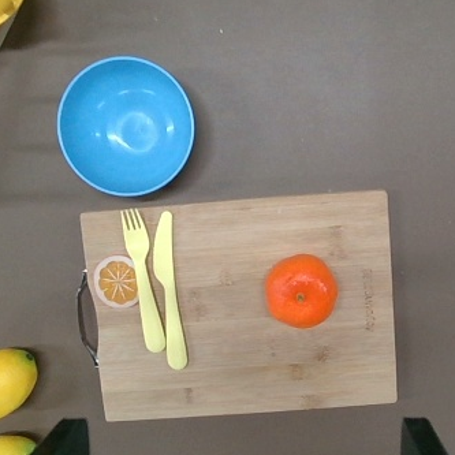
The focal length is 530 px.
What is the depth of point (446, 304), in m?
0.586
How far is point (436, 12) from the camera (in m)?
0.550
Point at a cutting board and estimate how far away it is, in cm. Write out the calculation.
Pixel: (253, 364)
Edge pixels: (96, 316), (390, 296)
Size in the image = √((390 − 96)² + (316 − 296)²) = 295 px
Physical size ≈ 32.0 cm
Distance from the camera = focal length × physical size / size in the image = 530 × 32.0 / 295 = 57.5 cm
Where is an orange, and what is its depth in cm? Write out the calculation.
Pixel: (301, 284)
Edge pixels: (265, 291), (338, 291)
Size in the image = 338 − 265 = 73 px
Physical size ≈ 7.1 cm
Distance from the camera = focal length × physical size / size in the image = 530 × 7.1 / 73 = 51.5 cm
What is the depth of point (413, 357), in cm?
59.4
